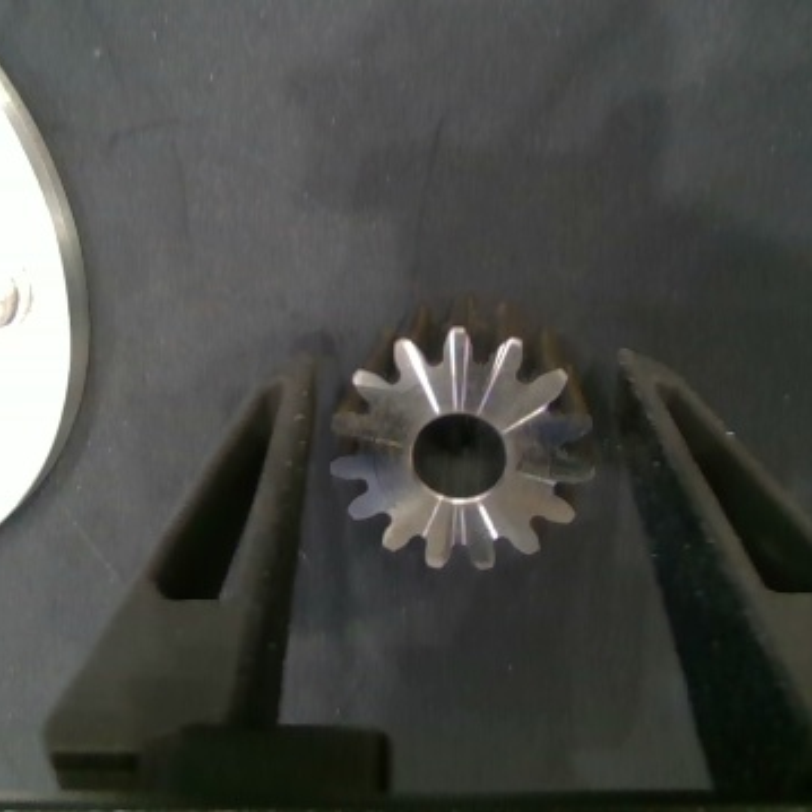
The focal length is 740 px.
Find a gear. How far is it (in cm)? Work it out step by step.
Position in the image: (462, 462)
Edge pixels: (456, 547), (466, 330)
Apparent size = √((466 - 456)² + (547 - 330)²) = 217 px
Real size ≈ 3.7 cm
Distance = focal length × real size / apparent size = 740 × 3.7 / 217 = 12.6 cm
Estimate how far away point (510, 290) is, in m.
0.131
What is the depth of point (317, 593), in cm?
16.0
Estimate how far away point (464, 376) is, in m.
0.114
